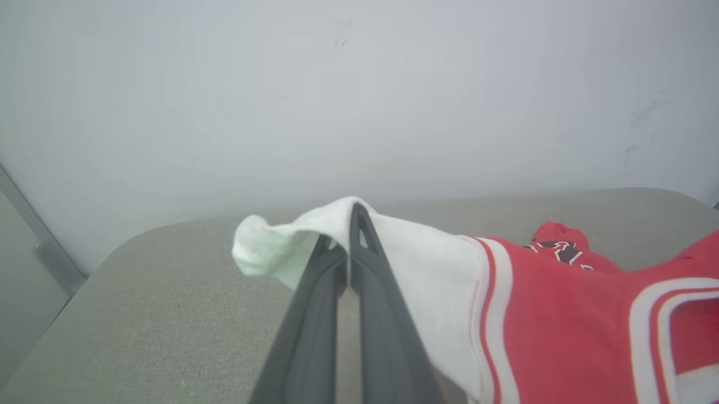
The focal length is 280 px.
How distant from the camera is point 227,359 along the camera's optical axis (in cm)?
26.6

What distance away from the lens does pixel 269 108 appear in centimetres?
52.7

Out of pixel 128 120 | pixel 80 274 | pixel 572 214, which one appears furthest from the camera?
pixel 80 274

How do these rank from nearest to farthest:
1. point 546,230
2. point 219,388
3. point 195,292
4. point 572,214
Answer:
point 219,388 < point 195,292 < point 546,230 < point 572,214

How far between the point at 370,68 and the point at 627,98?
598 mm

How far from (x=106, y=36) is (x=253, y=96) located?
9.76 inches

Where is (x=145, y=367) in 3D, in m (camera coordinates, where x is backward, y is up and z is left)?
(-0.262, -0.172, 0.208)

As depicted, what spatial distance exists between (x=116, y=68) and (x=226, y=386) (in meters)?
0.540

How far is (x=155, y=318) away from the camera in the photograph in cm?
30.7

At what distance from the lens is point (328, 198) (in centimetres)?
64.7

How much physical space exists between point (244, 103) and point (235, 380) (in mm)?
446

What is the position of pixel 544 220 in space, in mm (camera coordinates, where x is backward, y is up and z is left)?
(-439, -43, -303)

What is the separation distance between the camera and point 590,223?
0.430 metres

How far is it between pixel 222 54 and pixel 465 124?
0.489 metres

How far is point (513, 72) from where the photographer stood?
1.772ft

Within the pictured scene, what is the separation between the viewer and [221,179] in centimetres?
59.7

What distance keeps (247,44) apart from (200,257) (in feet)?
1.176

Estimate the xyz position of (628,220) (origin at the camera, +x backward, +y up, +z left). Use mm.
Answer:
(-438, -44, -453)

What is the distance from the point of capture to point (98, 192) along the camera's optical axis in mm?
584

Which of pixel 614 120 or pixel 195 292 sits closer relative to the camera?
pixel 195 292

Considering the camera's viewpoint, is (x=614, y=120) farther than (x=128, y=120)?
Yes

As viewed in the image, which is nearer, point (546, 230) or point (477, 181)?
point (546, 230)

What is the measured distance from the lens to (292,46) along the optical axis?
1.565ft
